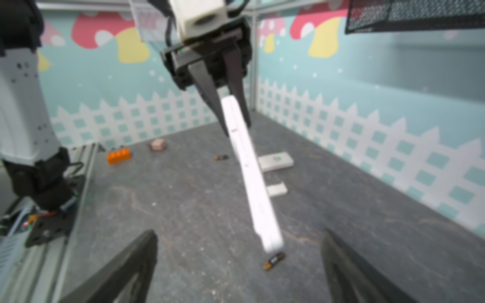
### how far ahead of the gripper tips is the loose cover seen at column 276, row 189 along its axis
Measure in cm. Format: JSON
{"estimate_cm": 28.1}

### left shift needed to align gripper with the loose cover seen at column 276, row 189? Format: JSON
{"estimate": false}

